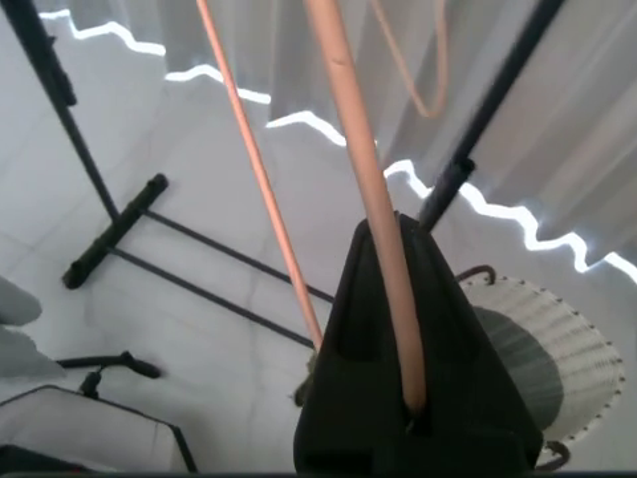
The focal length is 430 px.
[request] From where the camera sits, does the spot at pixel (81, 262) lie nearer than the spot at pixel (244, 45)?
[a] No
[b] Yes
[reply] b
[request] What's the distance to the spot at pixel (129, 64) from the camera position?
[a] 0.4 meters
[b] 0.7 meters
[c] 1.0 meters
[d] 1.6 meters
[reply] d
[request] Range to the spot at pixel (190, 104)?
[a] 1.5 meters
[b] 2.3 meters
[reply] a
[request] Say the depth of the spot at pixel (151, 167).
[a] 2.1 meters
[b] 1.4 meters
[c] 0.9 meters
[reply] b
